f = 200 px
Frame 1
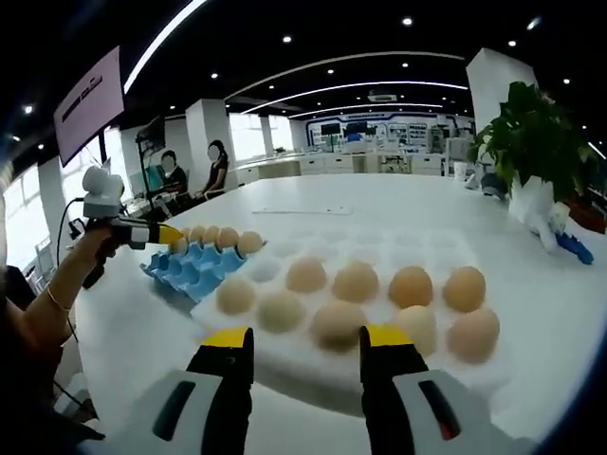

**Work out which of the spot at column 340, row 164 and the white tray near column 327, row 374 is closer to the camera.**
The white tray near column 327, row 374

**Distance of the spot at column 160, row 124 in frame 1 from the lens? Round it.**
4ft

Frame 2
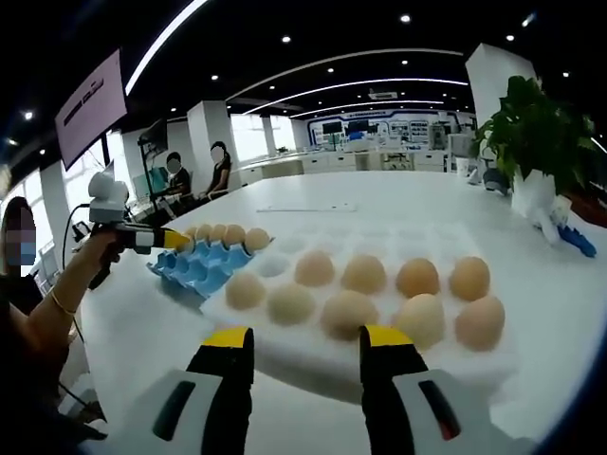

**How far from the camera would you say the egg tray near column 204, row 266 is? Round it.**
1ft

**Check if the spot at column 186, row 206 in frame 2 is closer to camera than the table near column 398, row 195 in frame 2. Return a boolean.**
False

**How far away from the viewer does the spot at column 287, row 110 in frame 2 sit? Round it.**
19ft

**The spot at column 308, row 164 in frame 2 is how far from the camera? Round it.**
9ft

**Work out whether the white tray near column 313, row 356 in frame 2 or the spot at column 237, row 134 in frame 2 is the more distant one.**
The spot at column 237, row 134 in frame 2

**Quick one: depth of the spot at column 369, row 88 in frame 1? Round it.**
15ft

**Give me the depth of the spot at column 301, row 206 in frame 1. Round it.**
2ft

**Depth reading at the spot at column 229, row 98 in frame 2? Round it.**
12ft

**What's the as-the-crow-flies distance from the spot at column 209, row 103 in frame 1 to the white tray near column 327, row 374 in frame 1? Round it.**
16ft

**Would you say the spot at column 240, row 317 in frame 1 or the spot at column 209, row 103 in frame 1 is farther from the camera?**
The spot at column 209, row 103 in frame 1

